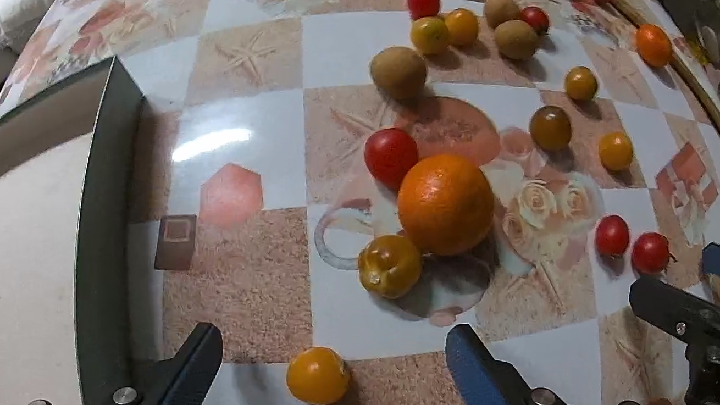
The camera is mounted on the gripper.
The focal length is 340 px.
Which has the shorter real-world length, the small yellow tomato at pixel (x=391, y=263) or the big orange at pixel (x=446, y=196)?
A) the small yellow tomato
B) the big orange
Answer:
A
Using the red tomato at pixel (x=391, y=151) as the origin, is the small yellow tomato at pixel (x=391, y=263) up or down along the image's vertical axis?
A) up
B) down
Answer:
B
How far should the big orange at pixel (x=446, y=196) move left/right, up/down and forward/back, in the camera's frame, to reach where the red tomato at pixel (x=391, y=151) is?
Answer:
left 14 millimetres / up 20 millimetres / forward 22 millimetres
